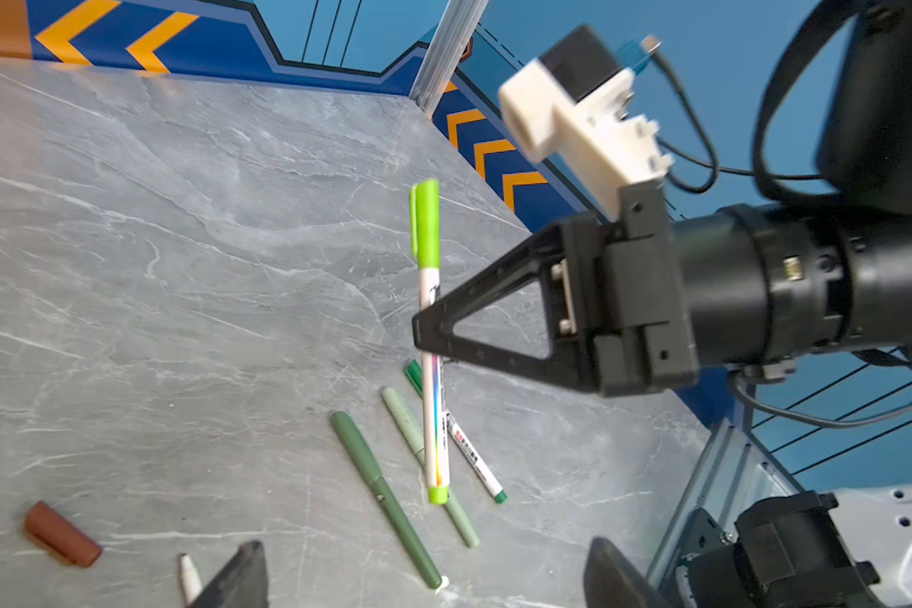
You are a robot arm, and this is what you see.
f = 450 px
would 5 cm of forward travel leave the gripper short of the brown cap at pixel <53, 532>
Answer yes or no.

yes

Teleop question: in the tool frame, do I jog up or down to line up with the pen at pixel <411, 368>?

down

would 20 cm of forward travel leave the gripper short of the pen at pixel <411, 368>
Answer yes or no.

yes

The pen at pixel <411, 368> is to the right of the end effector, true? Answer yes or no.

no

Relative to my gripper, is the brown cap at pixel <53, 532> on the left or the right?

left

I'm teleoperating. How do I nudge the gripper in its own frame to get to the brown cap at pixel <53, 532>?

19.5 cm to the left, then 11.8 cm down, then 10.4 cm forward

